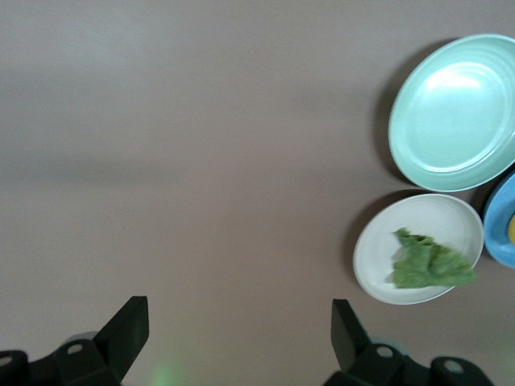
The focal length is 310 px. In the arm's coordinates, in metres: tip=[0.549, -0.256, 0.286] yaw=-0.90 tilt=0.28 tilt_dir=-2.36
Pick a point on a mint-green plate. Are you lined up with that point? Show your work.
Mint-green plate: at (451, 134)
Spot straight below the gripper: (245, 166)
Error right in the image ≈ 0.285 m
Error up in the image ≈ 0.038 m
Image right, in the arm's axes = (cos(yaw), sin(yaw)) = (cos(-0.90), sin(-0.90)) = (0.622, -0.783)
Image up, in the arm's axes = (-sin(yaw), cos(yaw)) = (0.783, 0.622)
Move = error right × image right + error up × image up = 0.285 × (0.622, -0.783) + 0.038 × (0.783, 0.622) = (0.207, -0.200) m
Target = tip + move = (0.549, -0.256) + (0.207, -0.200) = (0.756, -0.456) m
Length of the move = √(0.207² + (-0.200)²) = 0.288 m
Lined up (within 0.02 m)? 0.288 ≥ 0.02, so no
